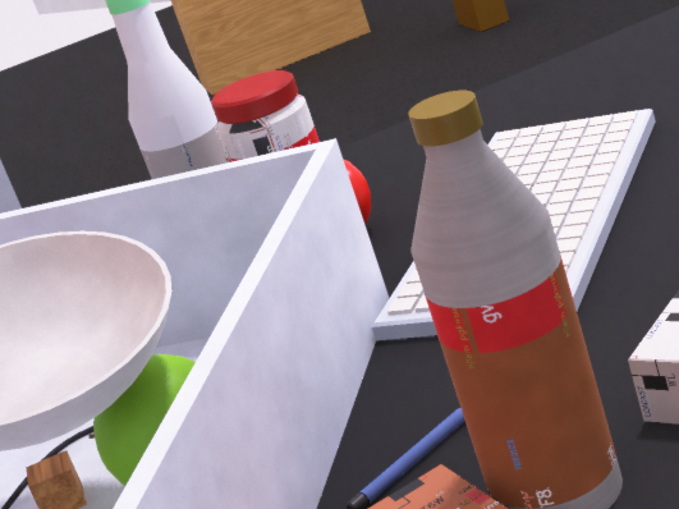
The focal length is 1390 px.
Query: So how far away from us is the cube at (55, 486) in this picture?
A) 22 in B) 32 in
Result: B
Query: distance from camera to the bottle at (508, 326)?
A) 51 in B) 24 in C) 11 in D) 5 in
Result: B
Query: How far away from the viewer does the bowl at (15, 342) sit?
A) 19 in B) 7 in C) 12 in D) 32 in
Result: D
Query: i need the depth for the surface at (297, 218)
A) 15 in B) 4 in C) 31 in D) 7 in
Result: C
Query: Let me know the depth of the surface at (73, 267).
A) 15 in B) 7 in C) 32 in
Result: C
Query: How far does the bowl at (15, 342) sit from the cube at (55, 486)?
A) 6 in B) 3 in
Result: B
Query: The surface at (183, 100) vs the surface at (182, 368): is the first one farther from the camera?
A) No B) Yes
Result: B
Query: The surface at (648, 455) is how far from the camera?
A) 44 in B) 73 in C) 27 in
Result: C
